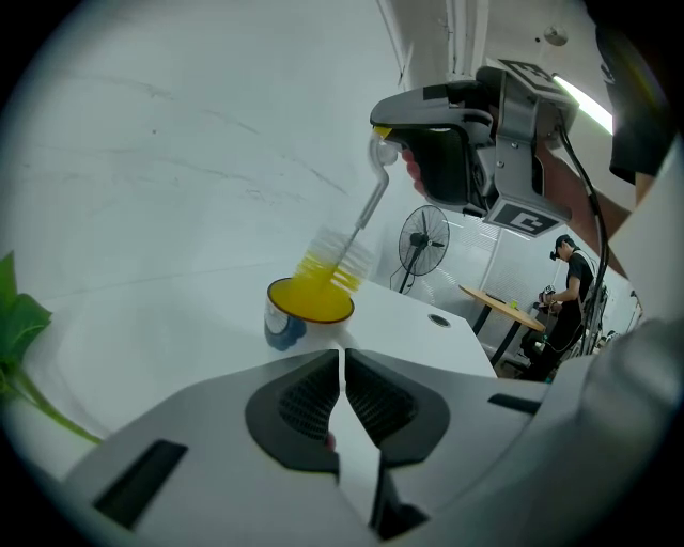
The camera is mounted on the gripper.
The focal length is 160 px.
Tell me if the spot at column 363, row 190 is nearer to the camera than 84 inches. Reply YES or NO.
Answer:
YES.
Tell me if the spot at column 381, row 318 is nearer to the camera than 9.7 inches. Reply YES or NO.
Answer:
NO.
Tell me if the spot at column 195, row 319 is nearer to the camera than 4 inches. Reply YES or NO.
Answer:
NO.
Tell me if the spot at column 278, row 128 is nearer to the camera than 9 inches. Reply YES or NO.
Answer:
NO.
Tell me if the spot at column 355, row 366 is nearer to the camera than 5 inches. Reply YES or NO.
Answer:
YES.
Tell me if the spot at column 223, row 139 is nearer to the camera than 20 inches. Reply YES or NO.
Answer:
YES.
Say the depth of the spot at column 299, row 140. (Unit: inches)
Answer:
14.5 inches.
